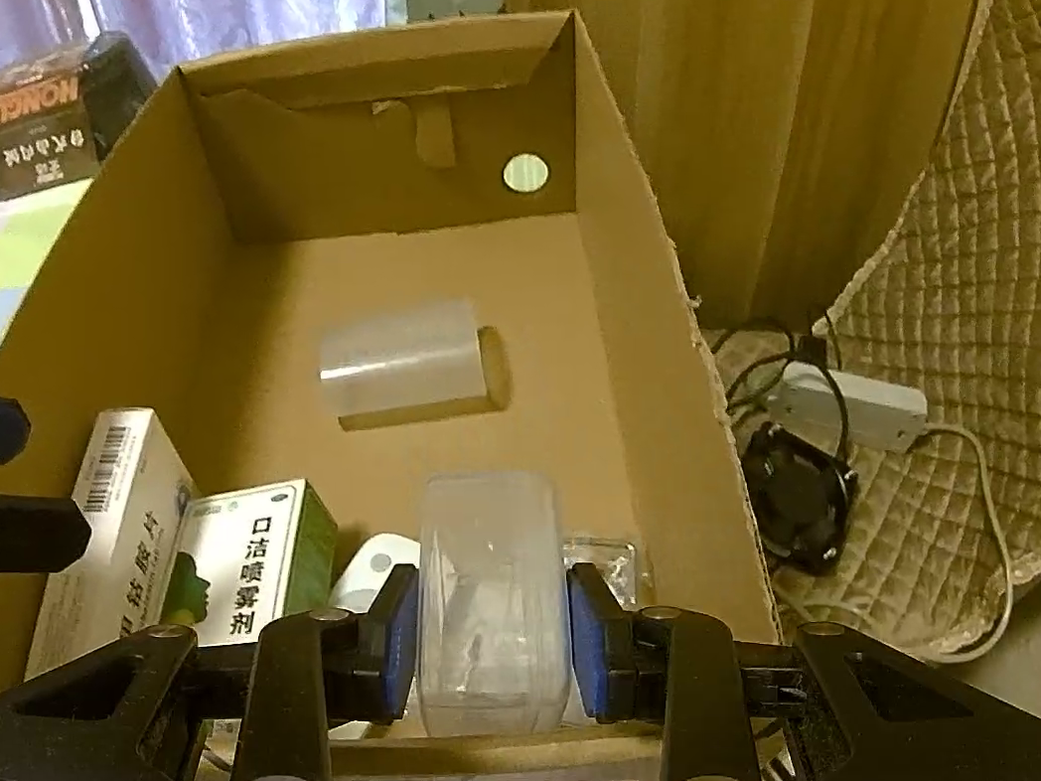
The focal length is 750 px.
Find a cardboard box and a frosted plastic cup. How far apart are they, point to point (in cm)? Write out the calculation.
Cardboard box: at (686, 352), depth ≈ 19.1 cm
Frosted plastic cup: at (403, 367), depth ≈ 32.3 cm
Gap in the image plane ≈ 9.0 cm
Depth gap = 32.3 - 19.1 = 13.2 cm
Distance = √(gap in the image plane² + depth gap²) = √(9.0² + 13.2²) = 16.0 cm
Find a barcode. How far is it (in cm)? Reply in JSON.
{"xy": [99, 489], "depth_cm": 23.2}
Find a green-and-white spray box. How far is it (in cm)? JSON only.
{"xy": [254, 560], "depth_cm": 24.6}
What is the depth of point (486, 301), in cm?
38.5
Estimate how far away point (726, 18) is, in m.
0.614
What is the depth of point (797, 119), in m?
0.701
